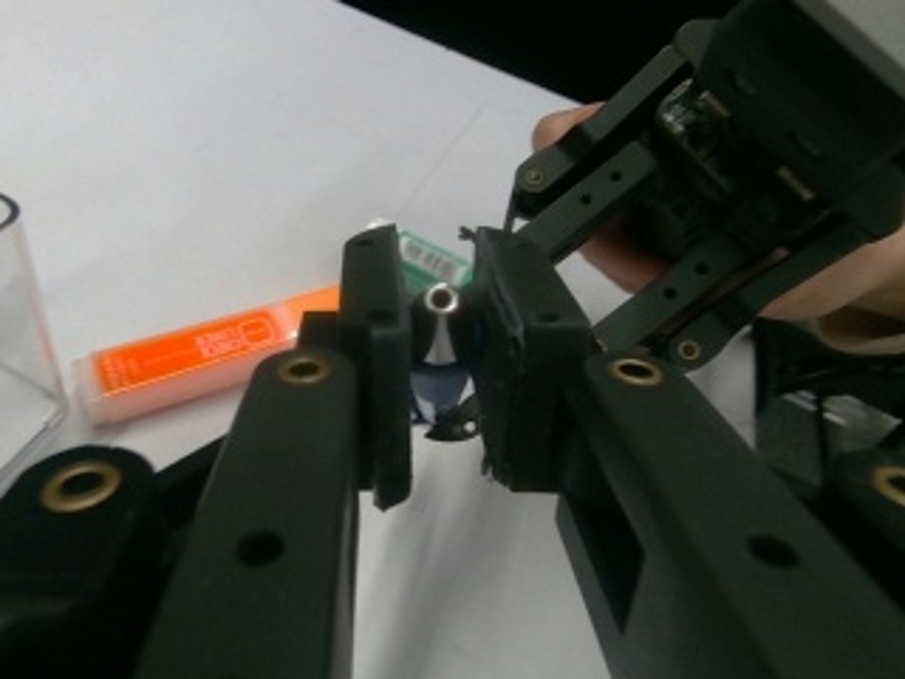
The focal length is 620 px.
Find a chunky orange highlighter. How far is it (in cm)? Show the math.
Location: (139, 374)
Opposite edges: (203, 324), (221, 390)
Span in the image = sqrt((221 - 203)^2 + (390 - 324)^2) = 68 px
True span ≈ 2.5 cm
Distance from the camera = focal length * true span / span in the image = 620 * 2.5 / 68 = 22.8 cm
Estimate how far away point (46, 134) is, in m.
0.304
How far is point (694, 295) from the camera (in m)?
0.152
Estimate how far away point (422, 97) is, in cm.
42.0
